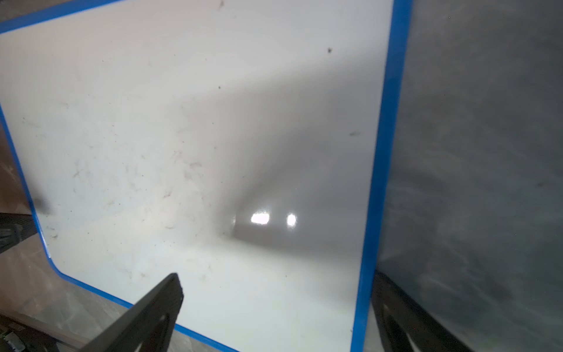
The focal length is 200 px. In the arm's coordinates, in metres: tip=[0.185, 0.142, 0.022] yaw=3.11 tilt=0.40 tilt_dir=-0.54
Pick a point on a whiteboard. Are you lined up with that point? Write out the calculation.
Whiteboard: at (190, 116)
Where the gripper would land: (288, 260)
Gap right in the image: about -0.057 m
Gap up in the image: about 0.072 m
Image right, in the arm's axes = (cos(yaw), sin(yaw)) = (cos(3.11), sin(3.11)) = (-1.000, 0.032)
Image up, in the arm's axes = (-sin(yaw), cos(yaw)) = (-0.032, -1.000)
Move = gap right * image right + gap up * image up = -0.057 * (-1.000, 0.032) + 0.072 * (-0.032, -1.000) = (0.055, -0.074) m
Goal = tip + move = (0.185, 0.142) + (0.055, -0.074) = (0.240, 0.068) m
Distance to move = sqrt(0.055^2 + (-0.074)^2) = 0.092 m
Lined up (within 0.02 m)? 0.092 >= 0.02, so no
